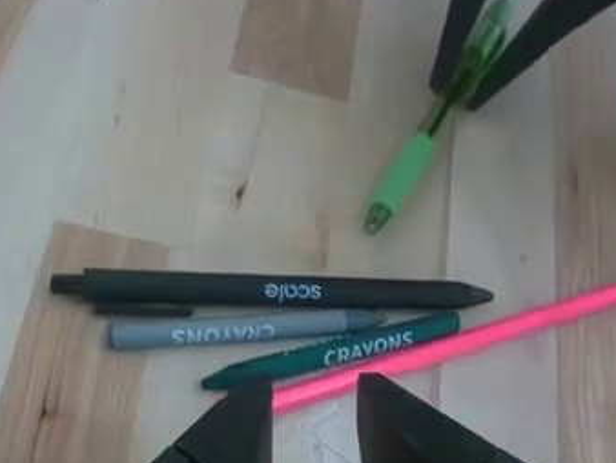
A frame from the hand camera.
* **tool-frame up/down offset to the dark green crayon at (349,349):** Down by 27 millimeters.
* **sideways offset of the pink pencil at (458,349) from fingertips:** Right by 56 millimeters.
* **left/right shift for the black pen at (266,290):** Left by 8 millimeters.
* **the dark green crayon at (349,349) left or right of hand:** Right.
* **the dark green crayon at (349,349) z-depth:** 189 millimeters.
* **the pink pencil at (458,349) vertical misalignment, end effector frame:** Down by 31 millimeters.
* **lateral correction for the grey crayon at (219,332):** Left.
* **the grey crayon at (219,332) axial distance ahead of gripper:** 71 millimeters.
